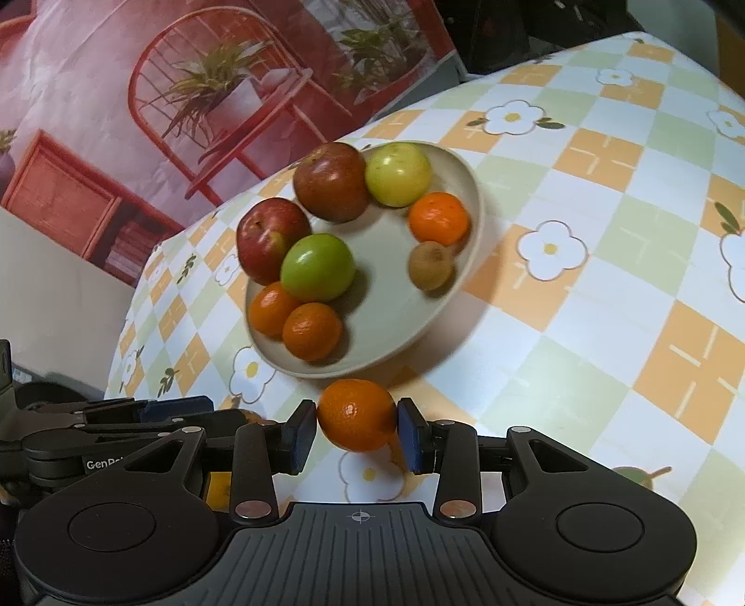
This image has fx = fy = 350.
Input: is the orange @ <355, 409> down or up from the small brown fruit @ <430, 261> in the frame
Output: down
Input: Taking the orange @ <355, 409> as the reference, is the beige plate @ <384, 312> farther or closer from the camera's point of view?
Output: farther
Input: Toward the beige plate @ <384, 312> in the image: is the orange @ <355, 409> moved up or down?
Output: up
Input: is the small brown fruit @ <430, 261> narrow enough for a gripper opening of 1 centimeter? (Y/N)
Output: N
